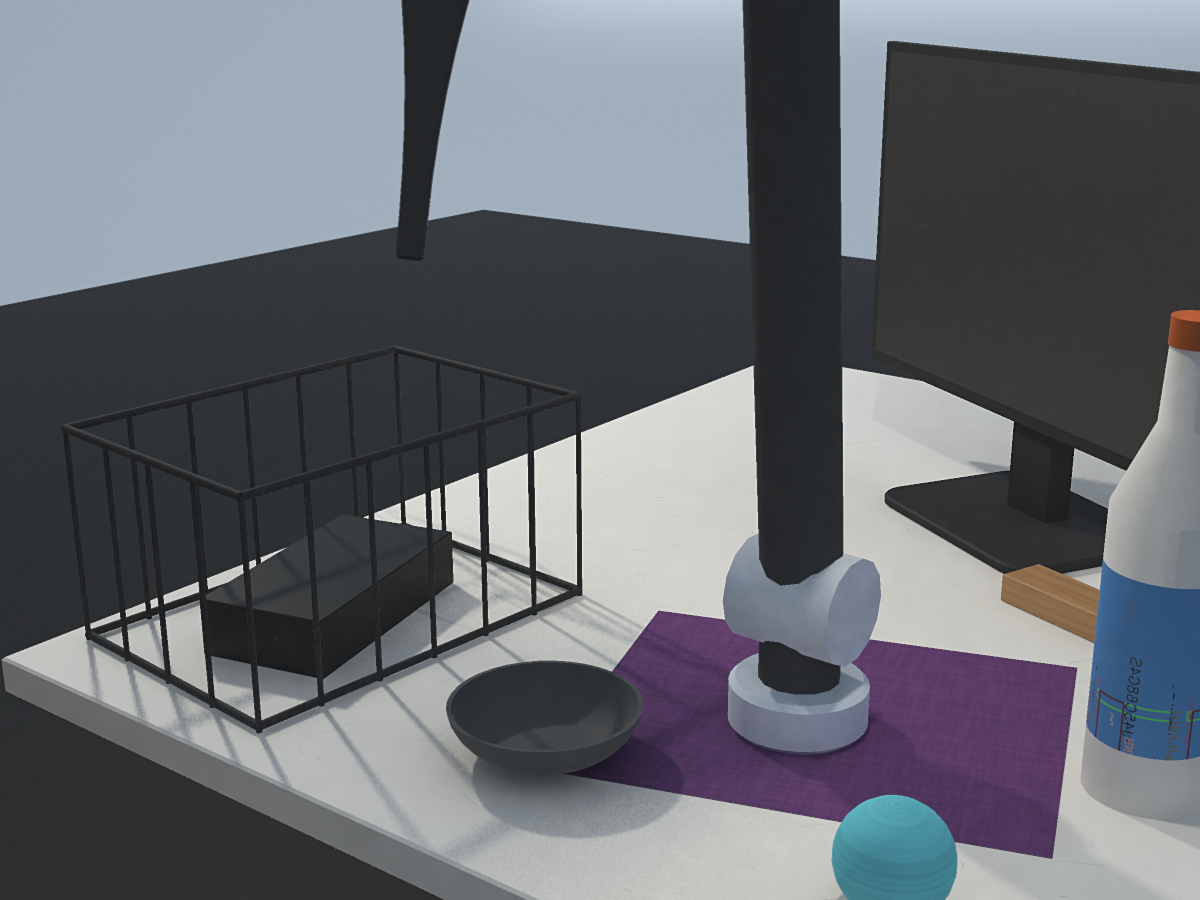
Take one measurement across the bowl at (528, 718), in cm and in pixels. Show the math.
Real size: about 12.4 cm
Opposite edges: (448, 718), (639, 718)
Size in pixels = 639 - 448 = 191 px
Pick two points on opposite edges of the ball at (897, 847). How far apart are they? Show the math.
Real size: about 6.4 cm
Opposite edges: (832, 847), (955, 847)
Size in pixels = 955 - 832 = 123 px
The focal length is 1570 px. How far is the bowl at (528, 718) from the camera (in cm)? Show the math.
Depth = focal length * real size / size in pixels = 1570 * 12.4 / 191 = 101.9 cm
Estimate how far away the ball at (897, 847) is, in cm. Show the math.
Depth = focal length * real size / size in pixels = 1570 * 6.4 / 123 = 81.7 cm
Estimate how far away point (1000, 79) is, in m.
1.357
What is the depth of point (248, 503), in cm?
347.5
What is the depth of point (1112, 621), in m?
0.928
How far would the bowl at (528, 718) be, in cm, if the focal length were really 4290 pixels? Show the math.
Depth = focal length * real size / size in pixels = 4290 * 12.4 / 191 = 278.5 cm
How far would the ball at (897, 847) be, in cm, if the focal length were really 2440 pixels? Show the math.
Depth = focal length * real size / size in pixels = 2440 * 6.4 / 123 = 127.0 cm
